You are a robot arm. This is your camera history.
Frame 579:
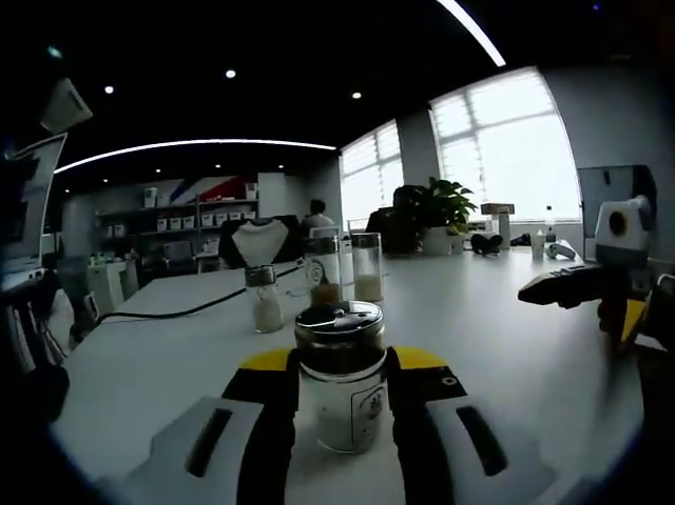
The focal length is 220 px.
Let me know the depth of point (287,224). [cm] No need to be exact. 118
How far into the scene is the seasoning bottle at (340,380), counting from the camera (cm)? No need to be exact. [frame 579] 8
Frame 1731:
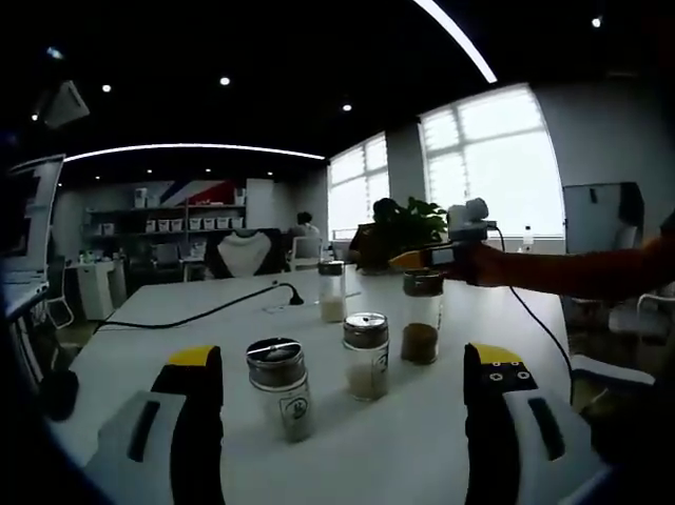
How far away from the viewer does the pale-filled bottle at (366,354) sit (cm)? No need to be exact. 19
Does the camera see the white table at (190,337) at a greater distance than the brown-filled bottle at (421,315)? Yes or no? yes
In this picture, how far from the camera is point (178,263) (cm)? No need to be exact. 331
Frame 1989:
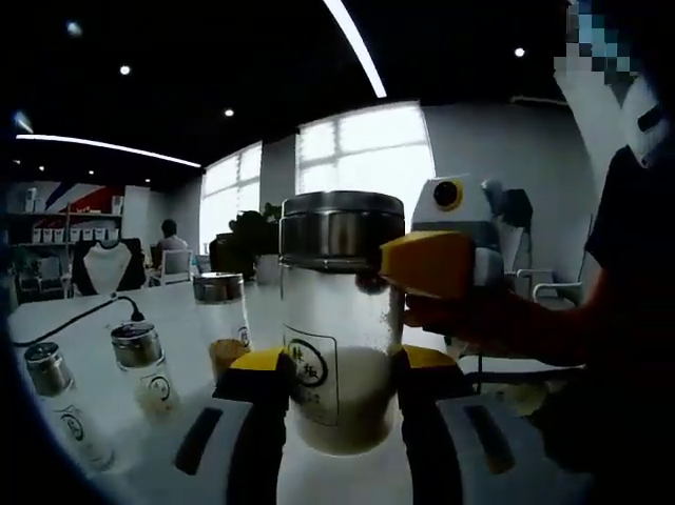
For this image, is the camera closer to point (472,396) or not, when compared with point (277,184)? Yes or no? yes
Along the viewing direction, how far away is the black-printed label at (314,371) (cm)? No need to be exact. 8
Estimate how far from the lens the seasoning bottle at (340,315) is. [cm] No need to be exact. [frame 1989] 8
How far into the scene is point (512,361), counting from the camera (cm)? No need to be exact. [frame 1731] 7
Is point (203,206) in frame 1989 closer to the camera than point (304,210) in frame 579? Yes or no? yes
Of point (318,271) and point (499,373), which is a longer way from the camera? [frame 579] point (318,271)
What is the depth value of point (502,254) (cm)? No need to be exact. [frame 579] 81
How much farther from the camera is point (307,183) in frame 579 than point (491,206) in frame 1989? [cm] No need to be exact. 532
